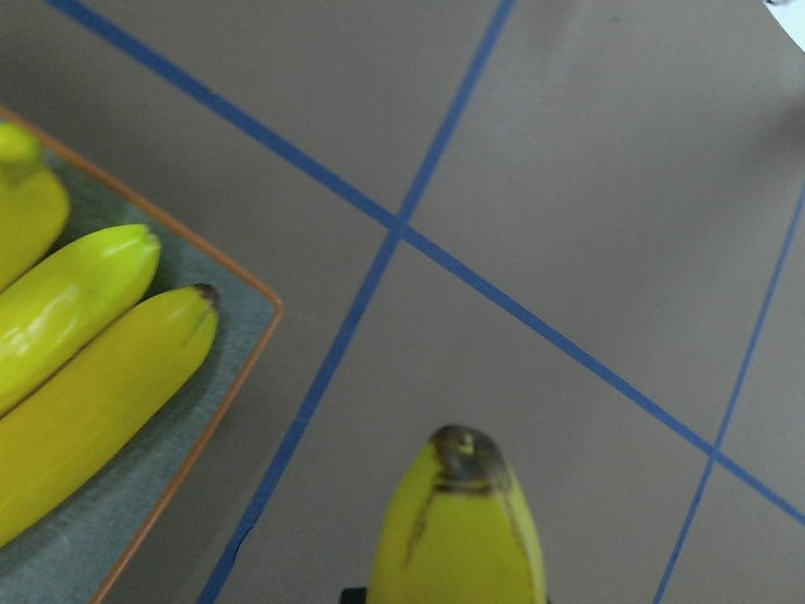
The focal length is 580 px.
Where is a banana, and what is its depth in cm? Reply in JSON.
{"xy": [71, 427], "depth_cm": 25.4}
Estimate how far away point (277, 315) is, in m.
0.342
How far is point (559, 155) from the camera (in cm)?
46.1
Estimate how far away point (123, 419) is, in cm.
26.9
